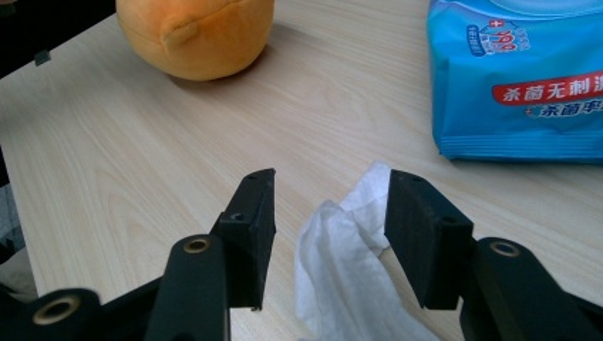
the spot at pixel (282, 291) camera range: 16 cm
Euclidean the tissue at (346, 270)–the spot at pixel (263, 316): 5 cm
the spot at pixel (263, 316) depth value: 16 cm
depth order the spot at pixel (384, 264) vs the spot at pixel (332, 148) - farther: The spot at pixel (332, 148)
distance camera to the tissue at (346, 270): 15 cm
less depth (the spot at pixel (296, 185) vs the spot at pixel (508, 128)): The spot at pixel (508, 128)
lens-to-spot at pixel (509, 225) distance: 15 cm
